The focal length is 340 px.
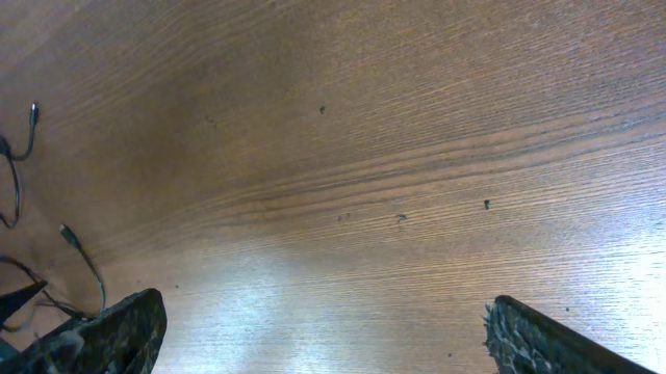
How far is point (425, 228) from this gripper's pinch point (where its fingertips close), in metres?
0.192

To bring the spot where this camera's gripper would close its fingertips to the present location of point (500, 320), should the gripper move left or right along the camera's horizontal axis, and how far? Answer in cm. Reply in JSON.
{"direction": "right", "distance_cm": 4.5}

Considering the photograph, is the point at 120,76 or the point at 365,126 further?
the point at 120,76

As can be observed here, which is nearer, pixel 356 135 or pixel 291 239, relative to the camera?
pixel 356 135

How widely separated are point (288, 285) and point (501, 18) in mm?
286

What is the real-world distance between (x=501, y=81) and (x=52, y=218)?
0.583 meters

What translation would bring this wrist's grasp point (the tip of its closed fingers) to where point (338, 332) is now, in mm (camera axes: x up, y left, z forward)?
(-109, -9, 236)

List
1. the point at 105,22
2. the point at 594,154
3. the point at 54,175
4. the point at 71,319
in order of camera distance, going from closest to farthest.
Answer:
the point at 594,154, the point at 105,22, the point at 54,175, the point at 71,319

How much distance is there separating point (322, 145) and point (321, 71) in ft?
0.199

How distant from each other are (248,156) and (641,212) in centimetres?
29.9

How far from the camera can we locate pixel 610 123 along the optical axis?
8.20 inches

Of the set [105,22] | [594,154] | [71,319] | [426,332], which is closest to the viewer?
[594,154]

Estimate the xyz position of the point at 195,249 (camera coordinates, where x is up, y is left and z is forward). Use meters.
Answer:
(-0.072, 0.152, 0.380)

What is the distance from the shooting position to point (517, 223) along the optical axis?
0.243 meters

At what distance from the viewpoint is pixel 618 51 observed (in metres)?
0.199

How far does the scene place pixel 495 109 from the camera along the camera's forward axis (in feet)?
0.758

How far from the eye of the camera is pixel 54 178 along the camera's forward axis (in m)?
0.452

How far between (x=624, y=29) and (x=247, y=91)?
0.884 feet

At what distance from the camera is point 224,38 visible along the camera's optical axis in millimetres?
300

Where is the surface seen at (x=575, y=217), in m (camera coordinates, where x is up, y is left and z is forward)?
(-0.021, -0.167, 0.228)

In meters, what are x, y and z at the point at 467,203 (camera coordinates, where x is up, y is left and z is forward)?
(-0.012, -0.103, 0.253)

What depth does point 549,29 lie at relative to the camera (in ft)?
0.685

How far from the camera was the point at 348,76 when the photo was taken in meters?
0.265

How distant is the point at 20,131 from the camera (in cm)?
45.6

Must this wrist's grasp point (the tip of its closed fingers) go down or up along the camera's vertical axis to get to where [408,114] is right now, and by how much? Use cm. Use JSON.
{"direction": "up", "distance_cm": 8.9}

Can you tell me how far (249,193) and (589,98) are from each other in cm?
27.7

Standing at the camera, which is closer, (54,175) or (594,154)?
(594,154)
